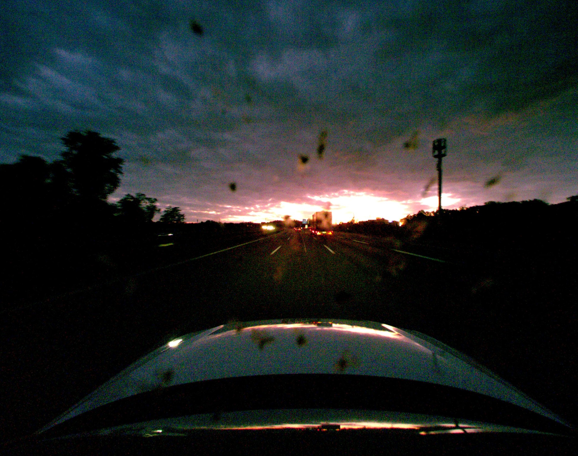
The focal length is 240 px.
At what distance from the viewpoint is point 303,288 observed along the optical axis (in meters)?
6.06

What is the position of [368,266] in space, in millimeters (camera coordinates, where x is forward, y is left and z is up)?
(8978, -2994, -1431)

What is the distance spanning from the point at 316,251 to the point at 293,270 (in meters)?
6.98

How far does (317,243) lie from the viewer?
2235 centimetres

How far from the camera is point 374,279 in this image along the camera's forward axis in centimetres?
681

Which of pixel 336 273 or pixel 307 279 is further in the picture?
pixel 336 273

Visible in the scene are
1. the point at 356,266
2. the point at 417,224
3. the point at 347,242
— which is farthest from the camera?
the point at 417,224

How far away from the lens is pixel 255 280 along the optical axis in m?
7.20

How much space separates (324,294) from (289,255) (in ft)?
26.9

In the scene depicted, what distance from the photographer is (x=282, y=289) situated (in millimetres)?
5991

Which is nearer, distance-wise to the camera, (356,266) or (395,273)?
(395,273)

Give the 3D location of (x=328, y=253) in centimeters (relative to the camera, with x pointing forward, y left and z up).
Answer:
(1409, -233, -145)

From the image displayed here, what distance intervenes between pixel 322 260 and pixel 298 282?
453 cm

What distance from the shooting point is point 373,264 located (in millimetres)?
9424

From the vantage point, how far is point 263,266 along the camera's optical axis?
985 cm

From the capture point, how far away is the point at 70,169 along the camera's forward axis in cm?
5996

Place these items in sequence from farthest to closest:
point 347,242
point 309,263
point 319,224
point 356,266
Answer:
point 319,224, point 347,242, point 309,263, point 356,266

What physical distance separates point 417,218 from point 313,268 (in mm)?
39054

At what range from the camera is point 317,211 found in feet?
122

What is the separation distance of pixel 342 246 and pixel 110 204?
74161 mm

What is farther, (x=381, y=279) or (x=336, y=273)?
(x=336, y=273)

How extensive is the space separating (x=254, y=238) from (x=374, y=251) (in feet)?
74.5

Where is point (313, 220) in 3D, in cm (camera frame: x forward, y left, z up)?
(4589, -466, 130)
